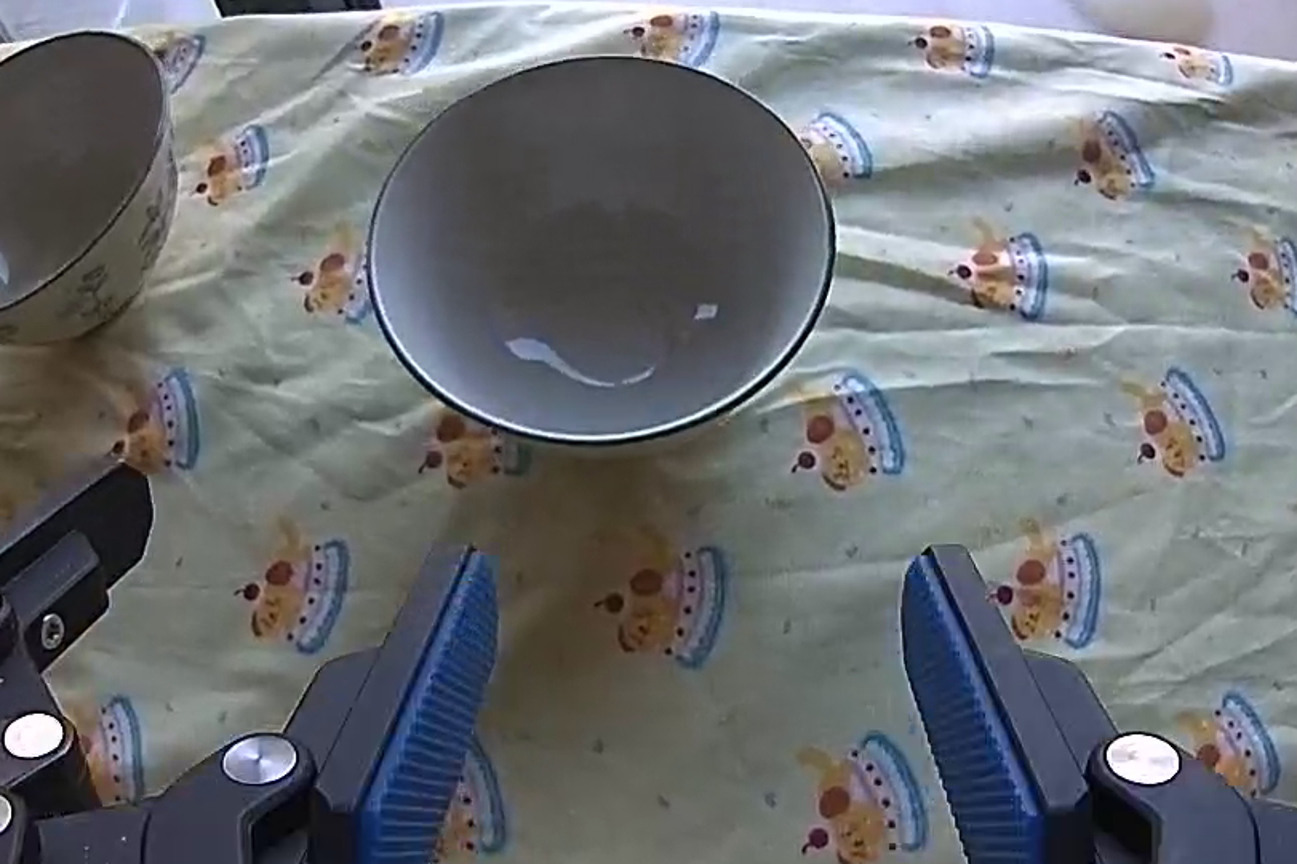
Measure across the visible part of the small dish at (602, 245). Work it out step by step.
Real size ~ 12.7 cm
Opposite edges: (367, 251), (834, 251)
Size in the image = 834 - 367 = 467 px
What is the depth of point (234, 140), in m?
0.368
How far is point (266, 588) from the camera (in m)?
0.278
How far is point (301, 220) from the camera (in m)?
0.345
